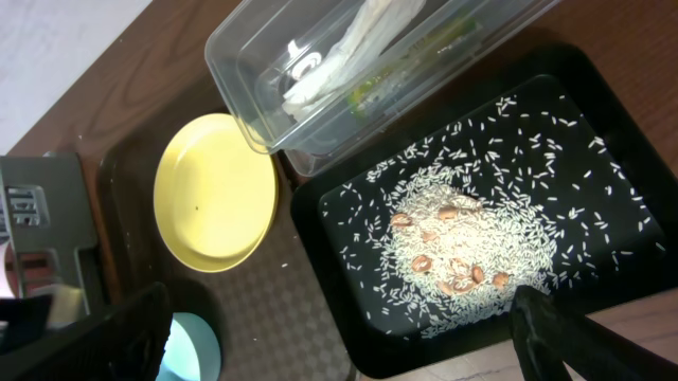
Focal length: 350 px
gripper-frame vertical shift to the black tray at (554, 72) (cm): up 4
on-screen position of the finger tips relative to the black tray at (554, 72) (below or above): below
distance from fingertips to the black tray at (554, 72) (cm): 29
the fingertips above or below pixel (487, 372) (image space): above
